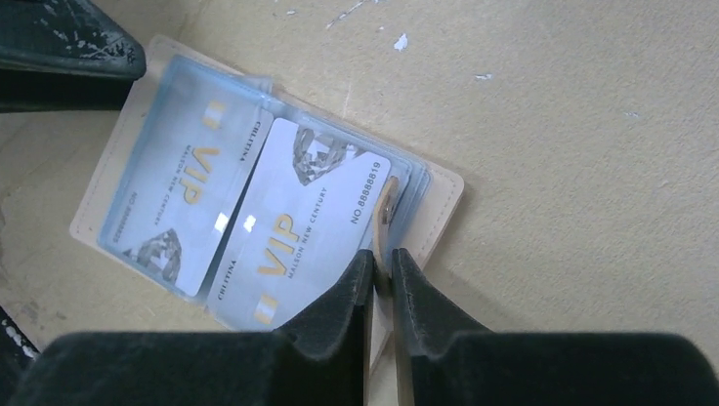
<question>Estimate how far from the lens the surface at (192, 158) is. I need it in cm. Answer in a sentence.</question>
<answer>Its depth is about 18.8 cm.</answer>
<question>Which is farther away in this picture, the surface at (484, 120) or the surface at (63, 116)? Answer in a sentence.</question>
<answer>The surface at (63, 116) is the farther one.</answer>
<question>Estimate depth: the surface at (89, 234). I need it in cm. Tell me briefly.</question>
<answer>Maybe 21.8 cm.</answer>
<question>What is the depth value of the surface at (638, 43)? I need it in cm. Tell me briefly.</question>
<answer>Roughly 14.6 cm from the viewpoint.</answer>
<question>how far away is the surface at (307, 133) from the camera in this shot
I need it in cm. Tell me briefly.</question>
<answer>Roughly 17.8 cm from the viewpoint.</answer>
<question>So how far away from us is the surface at (190, 40) in this picture? I need it in cm. Tell me briefly.</question>
<answer>Roughly 20.5 cm.</answer>
